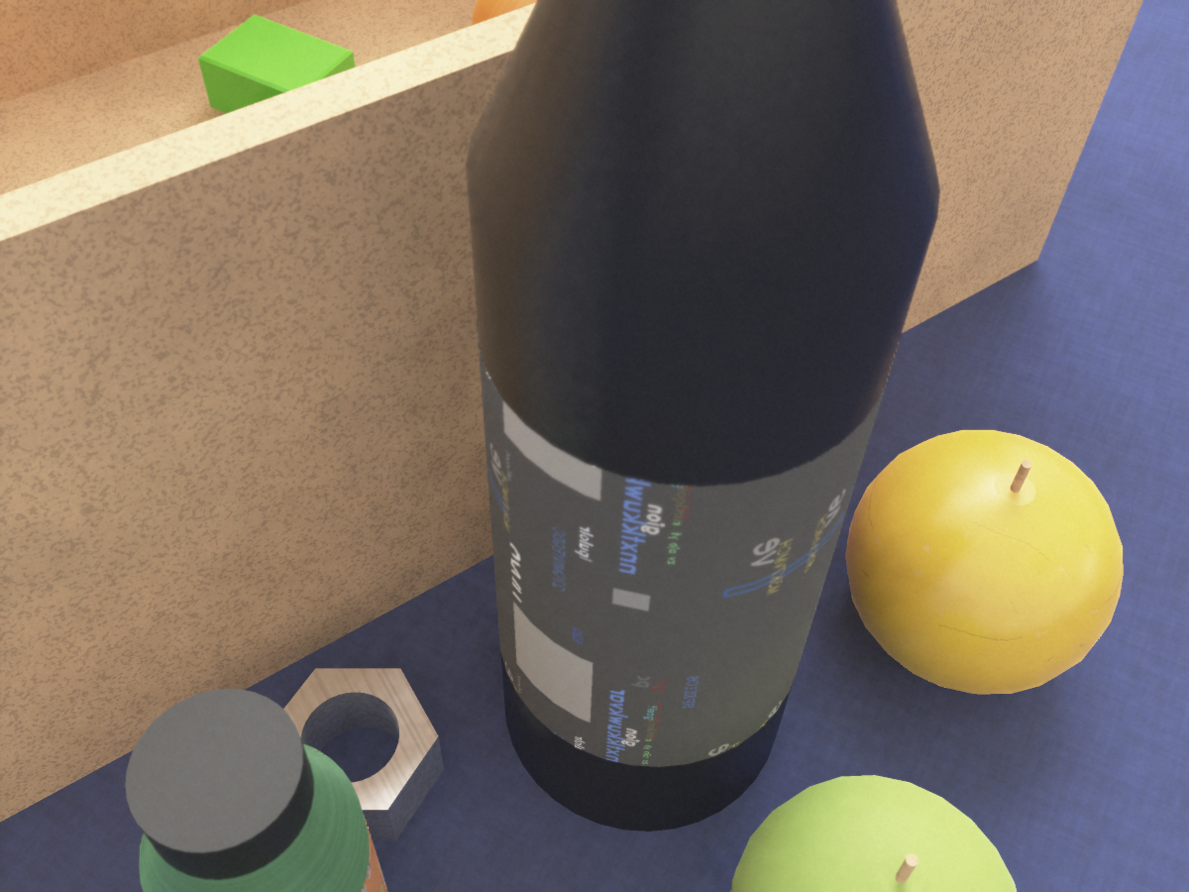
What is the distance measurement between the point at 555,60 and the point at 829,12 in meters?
0.038

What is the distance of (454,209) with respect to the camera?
0.269 meters

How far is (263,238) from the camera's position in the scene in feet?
0.799

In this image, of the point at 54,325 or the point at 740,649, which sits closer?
the point at 54,325

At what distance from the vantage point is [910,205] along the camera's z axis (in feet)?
0.608

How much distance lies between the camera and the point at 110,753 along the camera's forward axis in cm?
33.1

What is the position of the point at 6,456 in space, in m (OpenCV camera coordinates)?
(-0.114, 0.002, 0.243)

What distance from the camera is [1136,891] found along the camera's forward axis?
1.044 ft

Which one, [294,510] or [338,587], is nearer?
[294,510]

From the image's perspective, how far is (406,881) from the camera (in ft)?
1.036

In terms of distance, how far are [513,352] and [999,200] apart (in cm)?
26.3

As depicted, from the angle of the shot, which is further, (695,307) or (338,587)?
(338,587)

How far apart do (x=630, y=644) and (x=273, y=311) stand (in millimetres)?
99

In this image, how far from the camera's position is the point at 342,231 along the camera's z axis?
0.834ft

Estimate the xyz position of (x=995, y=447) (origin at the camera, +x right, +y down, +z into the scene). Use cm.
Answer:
(10.4, 0.0, 32.5)

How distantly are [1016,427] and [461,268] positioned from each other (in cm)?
21.5

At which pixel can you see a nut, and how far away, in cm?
[383,711], 32.9 cm

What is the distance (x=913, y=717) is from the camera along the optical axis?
0.347m
